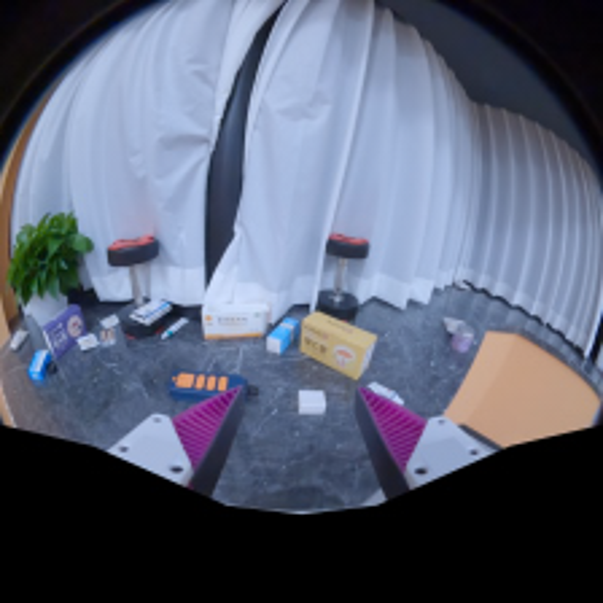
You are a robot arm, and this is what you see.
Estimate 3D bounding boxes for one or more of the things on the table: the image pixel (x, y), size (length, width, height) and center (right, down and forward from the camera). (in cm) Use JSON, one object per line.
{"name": "blue orange power strip", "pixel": [187, 386], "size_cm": [17.2, 5.0, 3.5], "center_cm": [-18.2, 18.2, 43.0]}
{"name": "small white box", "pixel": [310, 402], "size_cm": [4.7, 3.9, 2.2], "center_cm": [1.9, 20.6, 44.3]}

